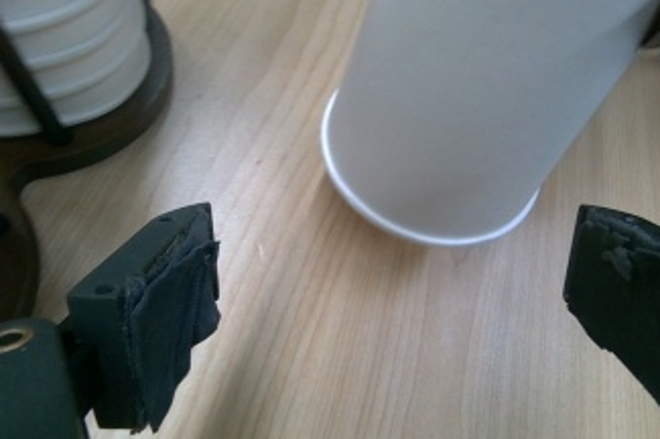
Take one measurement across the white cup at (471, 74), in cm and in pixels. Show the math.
True span ≈ 6.9 cm
Edges: (364, 21), (580, 129)
Span in pixels = √((580 − 364)² + (129 − 21)²) = 241 px
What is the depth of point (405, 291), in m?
0.18
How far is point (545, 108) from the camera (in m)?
0.11
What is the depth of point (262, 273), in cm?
16.5
